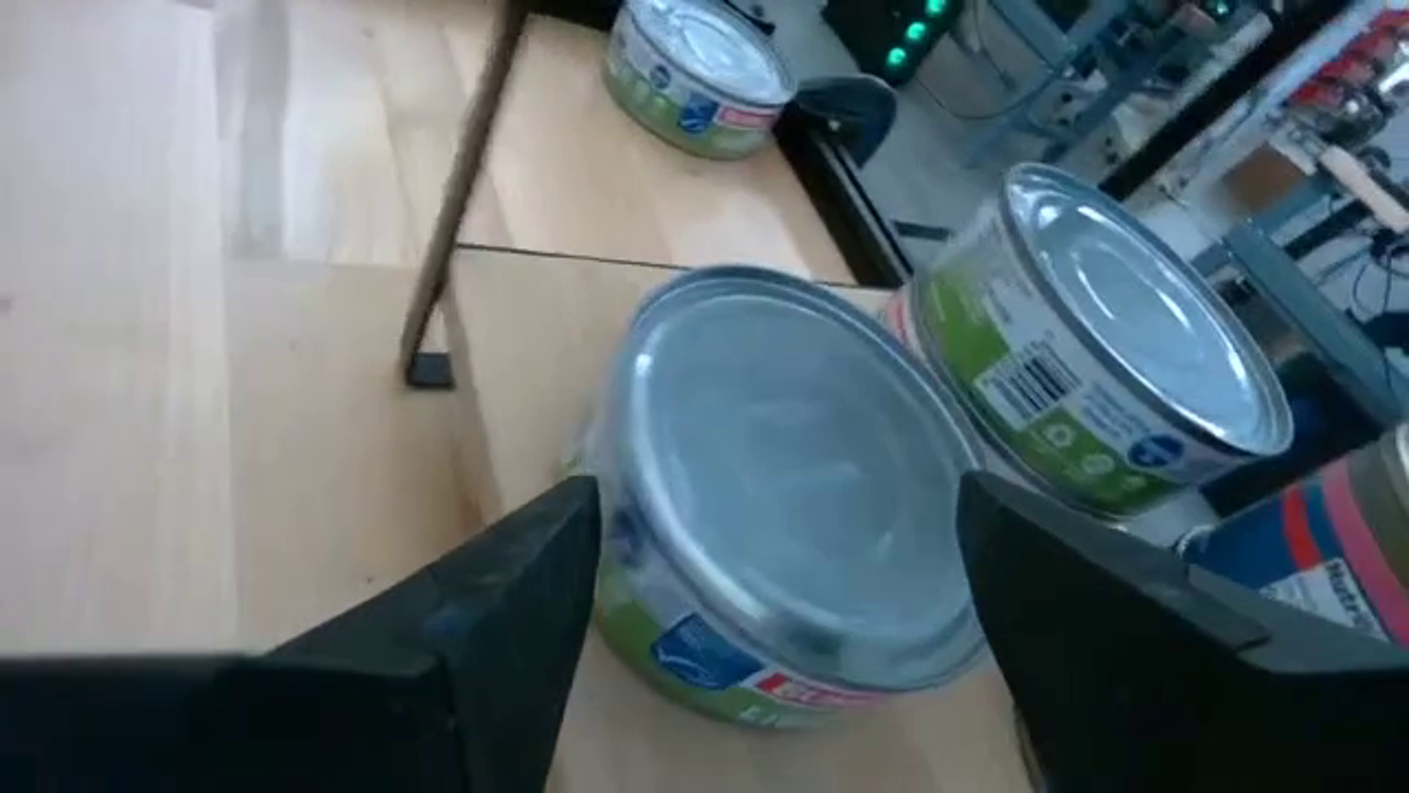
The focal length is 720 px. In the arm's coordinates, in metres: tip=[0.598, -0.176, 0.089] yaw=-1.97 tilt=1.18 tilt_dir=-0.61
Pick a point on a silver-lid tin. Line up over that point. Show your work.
Silver-lid tin: at (784, 518)
Spot straight below the gripper: (752, 539)
Error right in the picture ≈ 0.006 m
Error up in the picture ≈ 0.006 m
Picture right, in the arm's axes = (cos(yaw), sin(yaw)) = (cos(-1.97), sin(-1.97)) = (-0.389, -0.921)
Picture up, in the arm's axes = (-sin(yaw), cos(yaw)) = (0.921, -0.389)
Move = error right × picture right + error up × picture up = 0.006 × (-0.389, -0.921) + 0.006 × (0.921, -0.389) = (0.003, -0.008) m
Target = tip + move = (0.598, -0.176) + (0.003, -0.008) = (0.601, -0.184) m
Length of the move = √(0.003² + (-0.008)²) = 0.009 m
Lined up before the move (within 0.02 m)? 0.009 < 0.02, so yes
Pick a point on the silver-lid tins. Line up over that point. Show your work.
Silver-lid tins: at (1104, 351)
Spot straight below the gripper: (752, 539)
Error right in the picture ≈ 0.064 m
Error up in the picture ≈ 0.042 m
Picture right, in the arm's axes = (cos(yaw), sin(yaw)) = (cos(-1.97), sin(-1.97)) = (-0.389, -0.921)
Picture up, in the arm's axes = (-sin(yaw), cos(yaw)) = (0.921, -0.389)
Move = error right × picture right + error up × picture up = 0.064 × (-0.389, -0.921) + 0.042 × (0.921, -0.389) = (0.014, -0.075) m
Target = tip + move = (0.598, -0.176) + (0.014, -0.075) = (0.612, -0.251) m
Length of the move = √(0.014² + (-0.075)²) = 0.076 m
Lined up before the move (within 0.02 m)? 0.076 ≥ 0.02, so no
